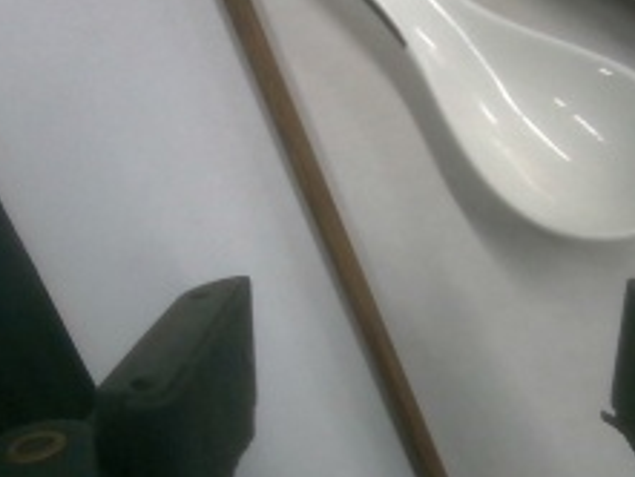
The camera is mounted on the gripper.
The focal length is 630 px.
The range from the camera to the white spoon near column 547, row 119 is 136 millimeters.
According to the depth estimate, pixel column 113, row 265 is 147 millimeters from the camera.
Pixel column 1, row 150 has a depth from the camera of 152 millimeters.
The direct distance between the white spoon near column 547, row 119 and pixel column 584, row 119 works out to 8 millimeters.
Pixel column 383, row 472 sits 136 millimeters from the camera.
